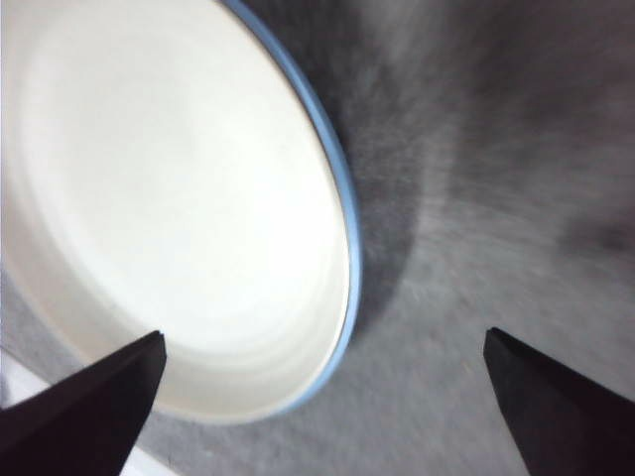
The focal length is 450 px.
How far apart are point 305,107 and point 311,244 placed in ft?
0.182

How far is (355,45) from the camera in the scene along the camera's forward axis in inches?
5.55

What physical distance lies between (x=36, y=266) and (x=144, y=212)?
0.089 meters

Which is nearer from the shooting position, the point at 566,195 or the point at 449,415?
the point at 566,195

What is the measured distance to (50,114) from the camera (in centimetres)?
21.7

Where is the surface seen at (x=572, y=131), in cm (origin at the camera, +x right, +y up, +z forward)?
(6.7, 2.9, 12.2)

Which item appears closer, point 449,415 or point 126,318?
point 449,415

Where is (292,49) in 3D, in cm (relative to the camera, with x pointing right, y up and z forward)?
(-1.1, 6.4, 15.2)

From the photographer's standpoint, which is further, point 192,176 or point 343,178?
point 192,176

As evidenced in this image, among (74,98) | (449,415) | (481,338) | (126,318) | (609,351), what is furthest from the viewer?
(126,318)

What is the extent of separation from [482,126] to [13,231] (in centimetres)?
25.0

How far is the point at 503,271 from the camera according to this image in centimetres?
14.9

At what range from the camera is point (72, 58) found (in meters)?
0.191

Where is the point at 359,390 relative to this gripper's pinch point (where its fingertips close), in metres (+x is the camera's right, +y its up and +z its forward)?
(0.015, -0.041, 0.081)

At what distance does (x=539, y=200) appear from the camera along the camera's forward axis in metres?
0.134

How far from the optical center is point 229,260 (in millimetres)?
201

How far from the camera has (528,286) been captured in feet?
0.482

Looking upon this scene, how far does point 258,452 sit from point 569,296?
20.4cm

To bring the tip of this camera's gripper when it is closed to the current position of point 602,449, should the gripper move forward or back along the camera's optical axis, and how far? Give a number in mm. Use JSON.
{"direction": "back", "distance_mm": 45}

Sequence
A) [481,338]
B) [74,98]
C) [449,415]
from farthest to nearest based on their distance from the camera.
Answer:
[74,98] → [449,415] → [481,338]

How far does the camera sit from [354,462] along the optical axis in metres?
0.226

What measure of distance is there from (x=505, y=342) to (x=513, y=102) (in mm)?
66

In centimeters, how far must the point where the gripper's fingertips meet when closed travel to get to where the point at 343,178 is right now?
5.4

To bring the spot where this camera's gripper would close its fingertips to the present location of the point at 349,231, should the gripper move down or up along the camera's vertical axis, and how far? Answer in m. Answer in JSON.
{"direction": "up", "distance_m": 0.031}

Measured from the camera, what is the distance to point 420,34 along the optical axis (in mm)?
130

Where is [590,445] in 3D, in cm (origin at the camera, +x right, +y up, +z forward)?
(4.8, -3.8, 8.1)
